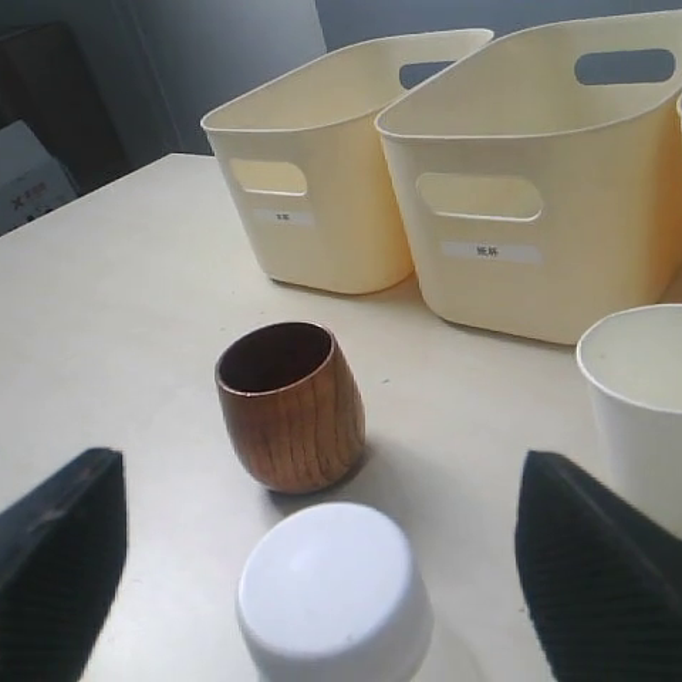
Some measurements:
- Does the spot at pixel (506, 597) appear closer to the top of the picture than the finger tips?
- No.
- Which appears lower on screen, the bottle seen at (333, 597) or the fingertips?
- The bottle seen at (333, 597).
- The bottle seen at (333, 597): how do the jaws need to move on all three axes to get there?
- Right by 0.2 cm, down by 3.2 cm, forward by 1.1 cm.
